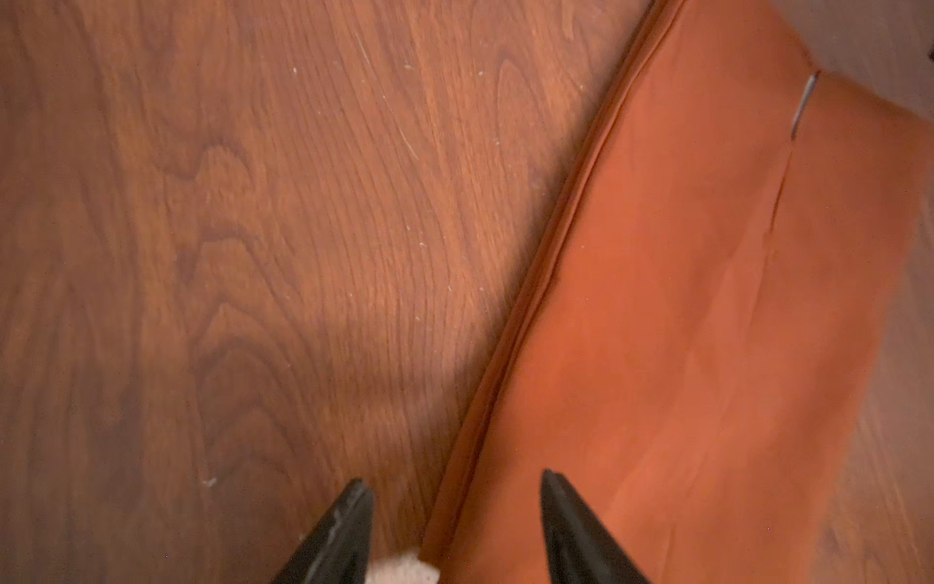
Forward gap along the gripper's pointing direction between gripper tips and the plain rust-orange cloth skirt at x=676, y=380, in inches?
2.2 in
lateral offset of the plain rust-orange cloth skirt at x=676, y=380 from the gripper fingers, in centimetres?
10.0 cm to the right
